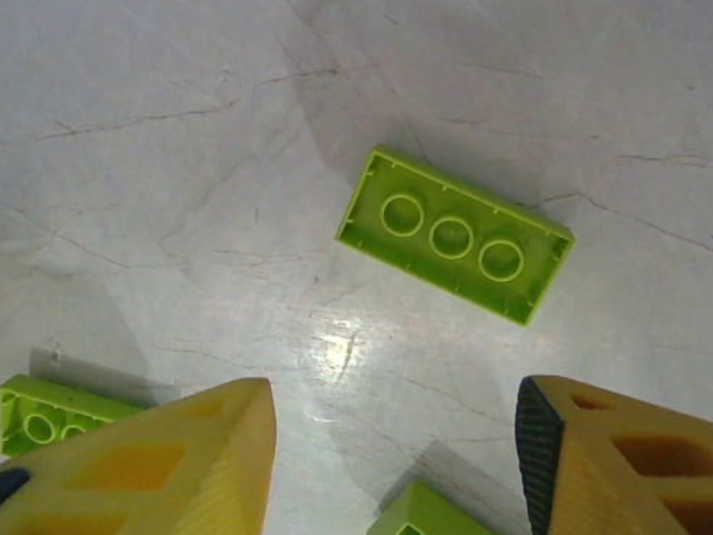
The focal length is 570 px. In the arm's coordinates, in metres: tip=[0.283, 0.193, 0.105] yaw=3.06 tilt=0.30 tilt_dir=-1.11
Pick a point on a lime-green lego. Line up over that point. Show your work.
Lime-green lego: pixel (434, 226)
Spot straight below the gripper: (437, 254)
Offset right in the picture ~ -0.002 m
Offset up in the picture ~ 0.009 m
Picture right, in the arm's axes = (cos(yaw), sin(yaw)) = (cos(3.06), sin(3.06)) = (-0.997, 0.082)
Picture up, in the arm's axes = (-sin(yaw), cos(yaw)) = (-0.082, -0.997)
Move = offset right * picture right + offset up * picture up = -0.002 * (-0.997, 0.082) + 0.009 * (-0.082, -0.997) = (0.001, -0.009) m
Target = tip + move = (0.283, 0.193) + (0.001, -0.009) = (0.284, 0.184) m
Length of the move = sqrt(0.001**2 + (-0.009)**2) = 0.009 m
Lined up to begin with (within 0.02 m)? 0.009 < 0.02, so yes
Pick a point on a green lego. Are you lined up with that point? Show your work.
Green lego: pixel (418, 513)
Spot straight below the gripper: (437, 254)
Offset right in the picture ~ -0.007 m
Offset up in the picture ~ -0.090 m
Picture right, in the arm's axes = (cos(yaw), sin(yaw)) = (cos(3.06), sin(3.06)) = (-0.997, 0.082)
Picture up, in the arm's axes = (-sin(yaw), cos(yaw)) = (-0.082, -0.997)
Move = offset right * picture right + offset up * picture up = -0.007 * (-0.997, 0.082) + (-0.090) * (-0.082, -0.997) = (0.014, 0.089) m
Target = tip + move = (0.283, 0.193) + (0.014, 0.089) = (0.297, 0.282) m
Length of the move = sqrt(0.014**2 + 0.089**2) = 0.090 m
Lined up (within 0.02 m)? 0.090 >= 0.02, so no
